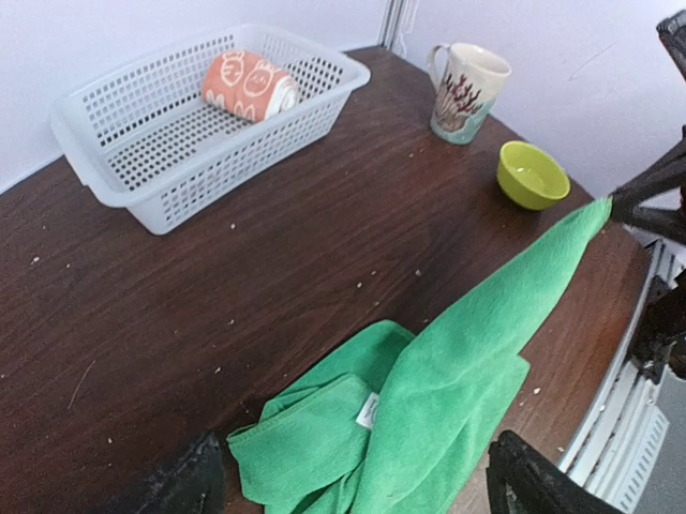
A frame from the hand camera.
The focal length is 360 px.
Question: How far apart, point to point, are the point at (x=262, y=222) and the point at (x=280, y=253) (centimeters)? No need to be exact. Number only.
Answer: 5

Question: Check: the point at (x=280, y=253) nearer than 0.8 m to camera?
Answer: Yes

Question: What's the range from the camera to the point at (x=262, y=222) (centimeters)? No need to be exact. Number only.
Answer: 39

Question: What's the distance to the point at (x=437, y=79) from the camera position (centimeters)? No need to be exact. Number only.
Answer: 51

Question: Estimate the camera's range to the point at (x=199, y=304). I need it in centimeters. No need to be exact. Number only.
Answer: 32

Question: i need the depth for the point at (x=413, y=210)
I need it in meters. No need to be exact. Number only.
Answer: 0.43

